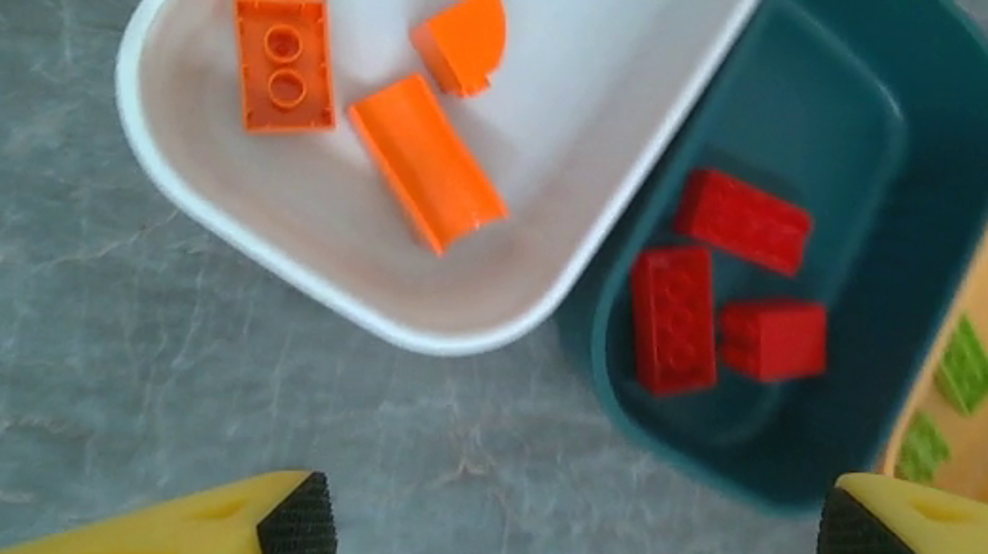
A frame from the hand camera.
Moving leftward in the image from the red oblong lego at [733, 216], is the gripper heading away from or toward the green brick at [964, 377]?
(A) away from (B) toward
(A)
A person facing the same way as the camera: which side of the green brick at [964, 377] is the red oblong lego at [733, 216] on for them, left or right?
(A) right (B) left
(B)
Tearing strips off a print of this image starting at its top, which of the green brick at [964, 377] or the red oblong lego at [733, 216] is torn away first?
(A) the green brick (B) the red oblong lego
(B)
